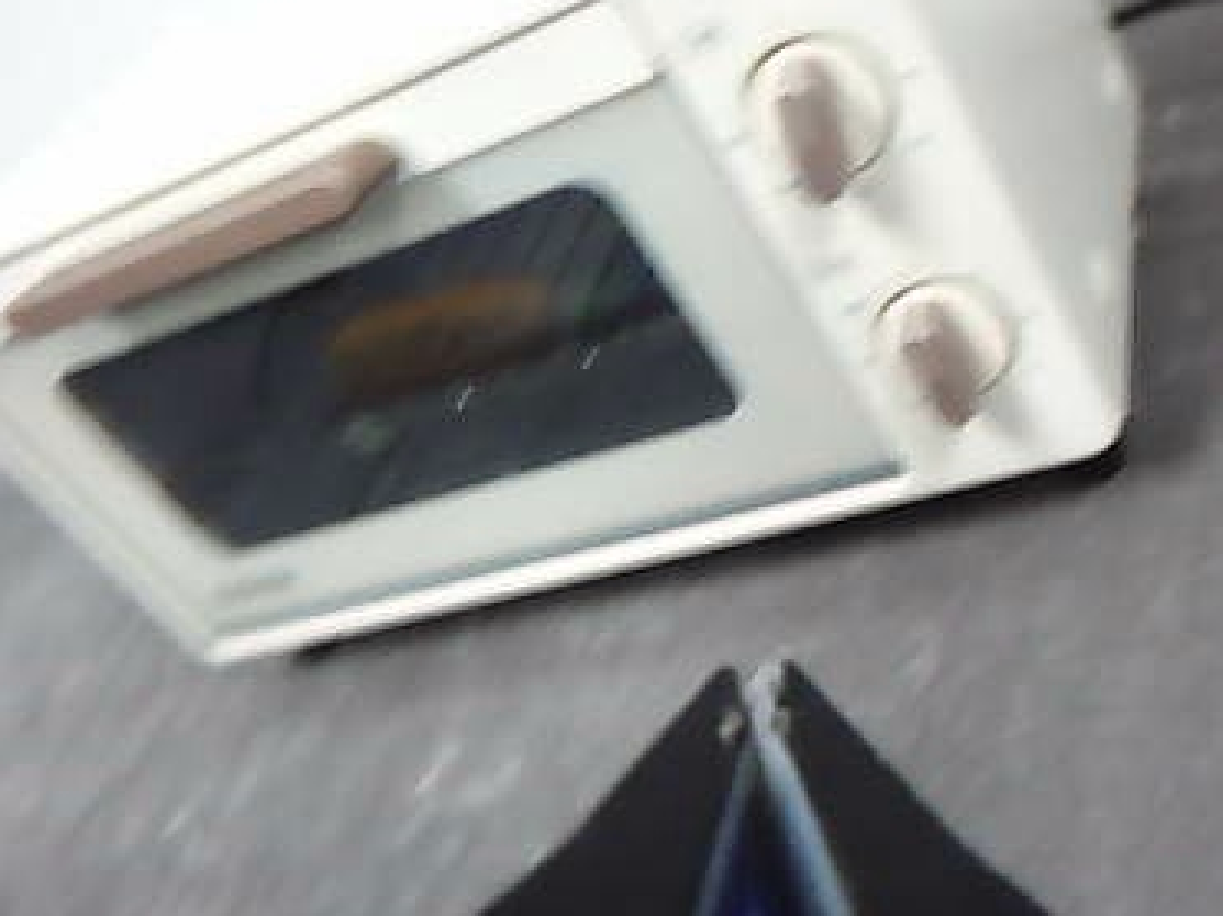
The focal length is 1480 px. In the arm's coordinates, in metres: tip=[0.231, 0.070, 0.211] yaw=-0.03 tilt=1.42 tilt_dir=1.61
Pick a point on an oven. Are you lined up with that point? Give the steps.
Oven: pixel (552, 291)
Spot straight below the gripper: below the picture
Gap right in the picture ~ -0.090 m
Gap up in the picture ~ 0.273 m
Picture right, in the arm's axes = (cos(yaw), sin(yaw)) = (cos(-0.03), sin(-0.03)) = (1.000, -0.030)
Picture up, in the arm's axes = (-sin(yaw), cos(yaw)) = (0.030, 1.000)
Move = gap right * picture right + gap up * picture up = -0.090 * (1.000, -0.030) + 0.273 * (0.030, 1.000) = (-0.082, 0.276) m
New position = tip + move = (0.231, 0.070) + (-0.082, 0.276) = (0.149, 0.346) m
Distance to move = sqrt((-0.082)**2 + 0.276**2) = 0.288 m
Lined up (within 0.02 m)? 0.288 >= 0.02, so no
